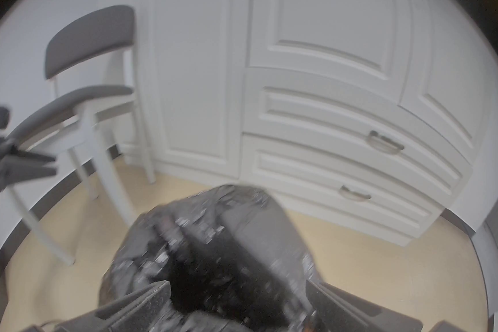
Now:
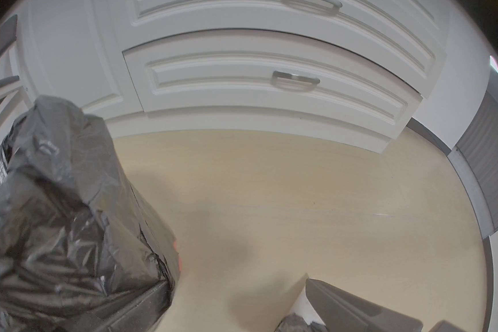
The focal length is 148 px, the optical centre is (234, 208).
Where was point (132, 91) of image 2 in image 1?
[236, 162]
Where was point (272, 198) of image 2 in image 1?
[320, 275]
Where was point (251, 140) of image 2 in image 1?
[311, 225]
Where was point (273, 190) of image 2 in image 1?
[321, 269]
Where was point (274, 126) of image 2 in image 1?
[329, 217]
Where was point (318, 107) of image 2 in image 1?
[364, 212]
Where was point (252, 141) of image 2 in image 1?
[312, 226]
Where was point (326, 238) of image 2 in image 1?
hidden
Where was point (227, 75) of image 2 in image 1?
[310, 179]
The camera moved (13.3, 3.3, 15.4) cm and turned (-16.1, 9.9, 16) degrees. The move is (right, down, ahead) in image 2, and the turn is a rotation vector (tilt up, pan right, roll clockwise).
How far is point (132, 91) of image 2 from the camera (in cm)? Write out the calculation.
In image 1: (236, 162)
Lens distortion: too large to triangulate
Depth by eye ~ 27.8 cm
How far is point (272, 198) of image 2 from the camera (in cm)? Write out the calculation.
In image 1: (320, 275)
Lens distortion: too large to triangulate
Depth by eye ~ 29.2 cm
